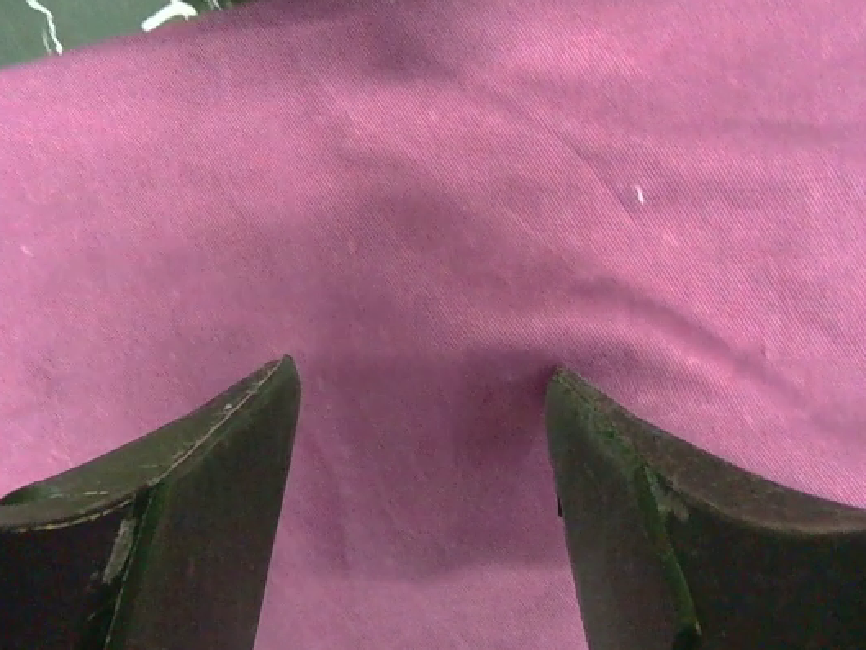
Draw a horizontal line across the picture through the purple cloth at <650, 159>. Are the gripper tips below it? yes
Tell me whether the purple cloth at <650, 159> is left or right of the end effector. right
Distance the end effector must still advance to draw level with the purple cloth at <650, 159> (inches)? 1.4in
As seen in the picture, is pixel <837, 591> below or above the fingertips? below
